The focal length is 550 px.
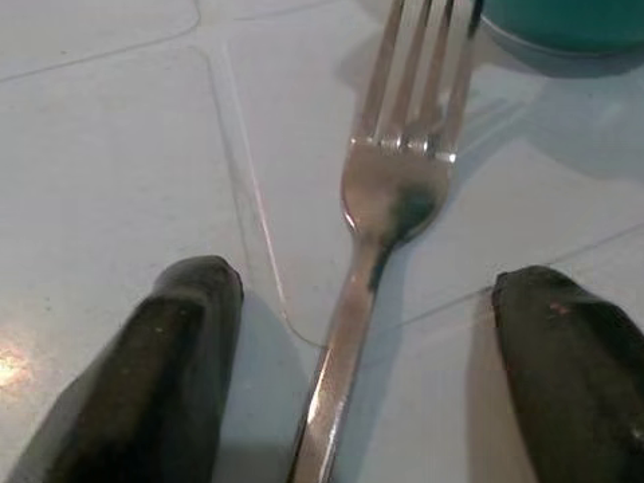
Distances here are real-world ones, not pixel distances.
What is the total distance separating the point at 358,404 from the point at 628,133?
95 mm

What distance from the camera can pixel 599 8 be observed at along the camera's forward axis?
0.385 feet

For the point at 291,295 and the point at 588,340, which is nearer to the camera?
the point at 588,340

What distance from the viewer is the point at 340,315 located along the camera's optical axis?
3.95 inches

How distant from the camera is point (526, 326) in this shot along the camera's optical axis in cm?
8.9

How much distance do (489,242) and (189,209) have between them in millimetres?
63

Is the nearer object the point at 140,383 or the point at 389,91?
the point at 140,383

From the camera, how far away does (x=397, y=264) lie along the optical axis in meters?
0.110

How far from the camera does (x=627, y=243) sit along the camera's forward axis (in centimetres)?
11.1

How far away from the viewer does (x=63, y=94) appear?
0.141 metres

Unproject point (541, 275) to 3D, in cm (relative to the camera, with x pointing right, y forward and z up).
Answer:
(4.0, 9.8, -0.6)

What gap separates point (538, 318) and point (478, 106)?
2.72 inches

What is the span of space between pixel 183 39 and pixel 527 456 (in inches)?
5.30

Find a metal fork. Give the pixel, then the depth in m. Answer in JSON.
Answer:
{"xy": [368, 263], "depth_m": 0.106}

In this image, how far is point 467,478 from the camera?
0.279 ft

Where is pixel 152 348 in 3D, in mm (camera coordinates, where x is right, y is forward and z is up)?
(-21, 68, -13)

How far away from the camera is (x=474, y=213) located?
117 mm

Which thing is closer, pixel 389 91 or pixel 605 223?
pixel 605 223
